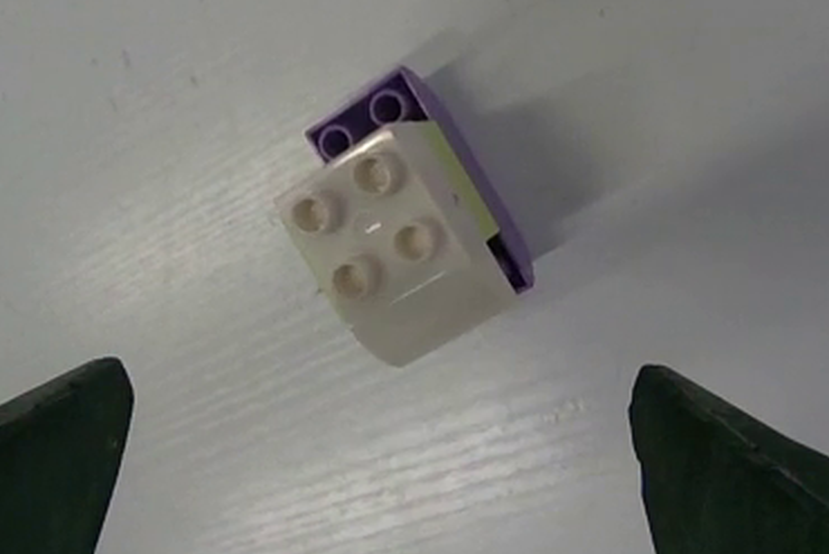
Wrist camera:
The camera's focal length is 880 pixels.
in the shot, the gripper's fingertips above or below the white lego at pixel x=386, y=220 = below
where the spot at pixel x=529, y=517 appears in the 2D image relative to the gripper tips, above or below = below
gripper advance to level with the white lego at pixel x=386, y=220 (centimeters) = 4
